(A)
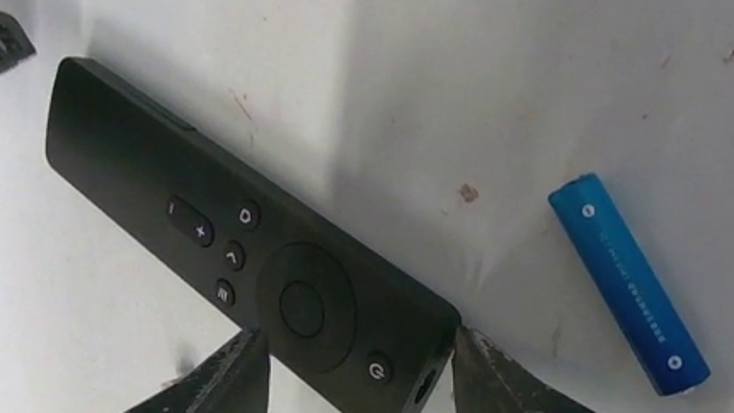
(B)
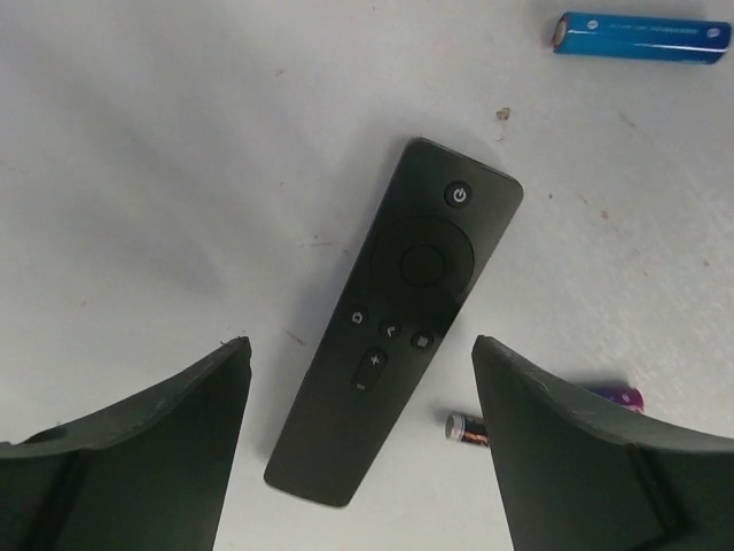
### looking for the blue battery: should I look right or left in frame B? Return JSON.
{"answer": "right"}

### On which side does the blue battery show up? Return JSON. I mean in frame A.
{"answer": "right"}

